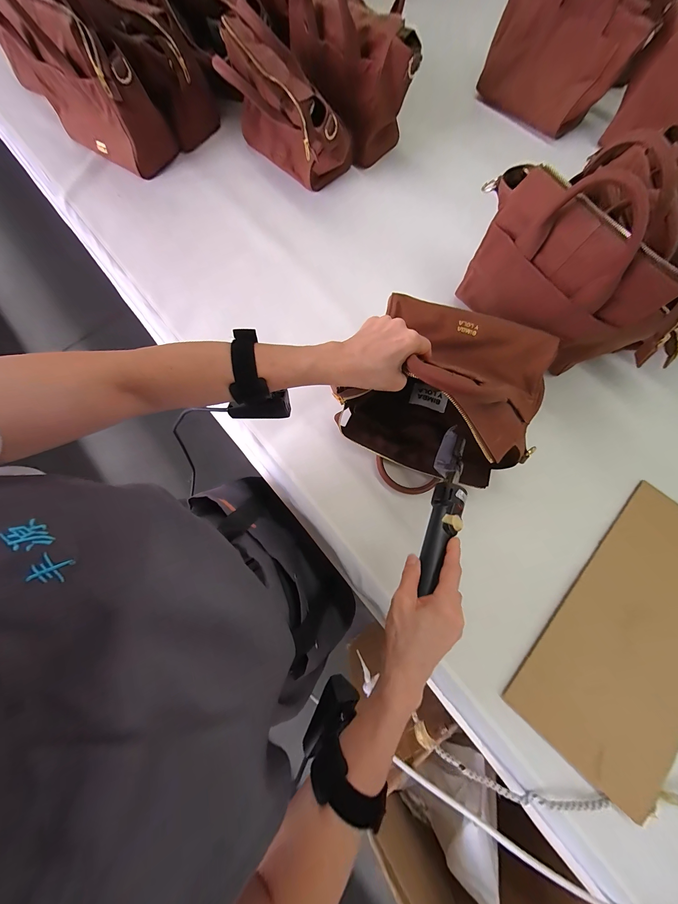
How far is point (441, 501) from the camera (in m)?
0.34
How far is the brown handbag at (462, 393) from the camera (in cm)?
40.9
